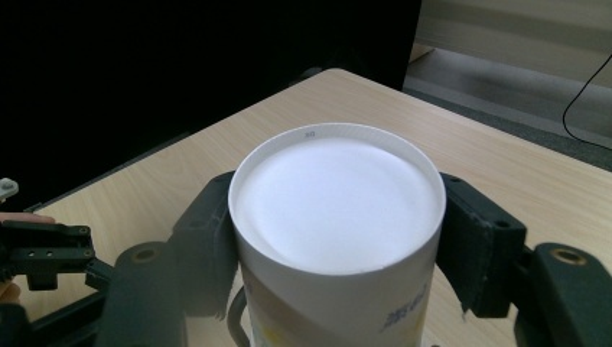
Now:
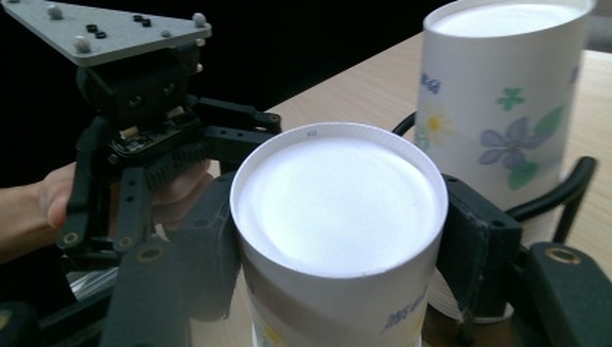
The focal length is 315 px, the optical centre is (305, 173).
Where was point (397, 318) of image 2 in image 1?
on the gripper
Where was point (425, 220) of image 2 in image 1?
moved
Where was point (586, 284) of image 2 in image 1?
on the gripper
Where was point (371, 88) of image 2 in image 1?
[265, 138]
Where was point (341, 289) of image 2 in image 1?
moved
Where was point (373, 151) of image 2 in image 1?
moved
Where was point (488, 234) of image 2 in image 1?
on the gripper
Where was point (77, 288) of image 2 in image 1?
out of view
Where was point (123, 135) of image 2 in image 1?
out of view
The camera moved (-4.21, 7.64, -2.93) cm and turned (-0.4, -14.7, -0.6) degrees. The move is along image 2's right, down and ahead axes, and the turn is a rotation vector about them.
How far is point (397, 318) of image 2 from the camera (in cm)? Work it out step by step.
In image 1: it moves with the camera, so can't triangulate
Estimated depth ≈ 7.5 cm
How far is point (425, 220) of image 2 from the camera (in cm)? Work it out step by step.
In image 1: it moved, so can't triangulate
Estimated depth ≈ 7.6 cm
